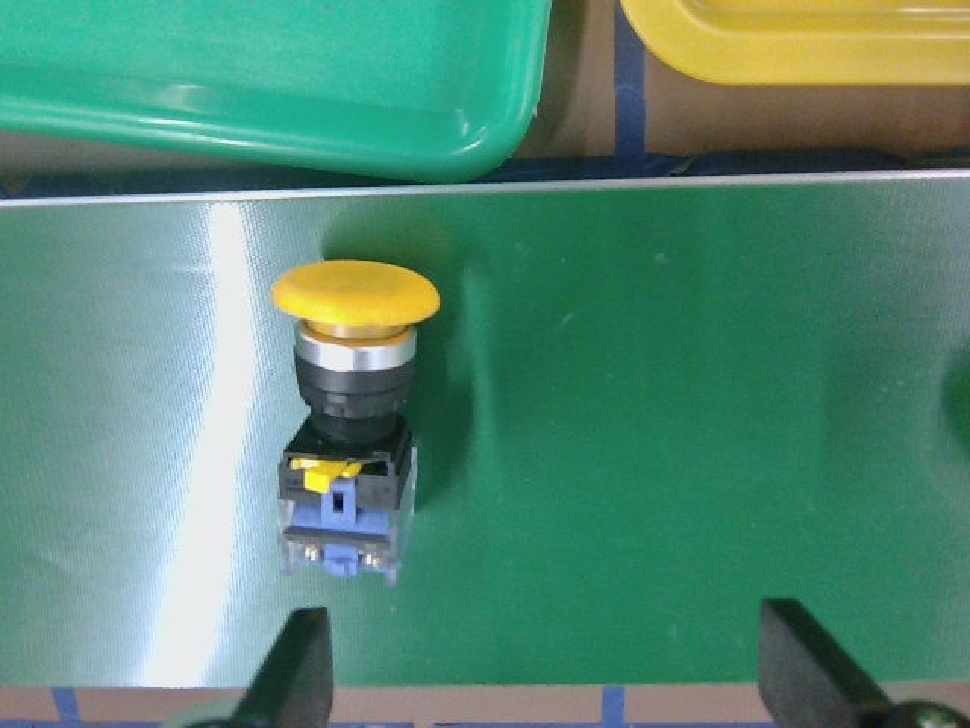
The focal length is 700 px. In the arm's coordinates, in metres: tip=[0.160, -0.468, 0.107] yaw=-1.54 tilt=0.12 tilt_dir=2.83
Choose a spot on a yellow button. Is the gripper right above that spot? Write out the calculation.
Yellow button: pixel (352, 417)
Spot straight below the gripper: (535, 531)
Error right in the picture ≈ -0.044 m
Error up in the picture ≈ 0.043 m
Picture right, in the arm's axes = (cos(yaw), sin(yaw)) = (cos(-1.54), sin(-1.54)) = (0.031, -1.000)
Picture up, in the arm's axes = (-sin(yaw), cos(yaw)) = (1.000, 0.031)
Move = error right × picture right + error up × picture up = -0.044 × (0.031, -1.000) + 0.043 × (1.000, 0.031) = (0.042, 0.045) m
Goal = tip + move = (0.160, -0.468) + (0.042, 0.045) = (0.202, -0.423) m
Length of the move = √(0.042² + 0.045²) = 0.062 m
Lined up (within 0.02 m)? 0.062 ≥ 0.02, so no
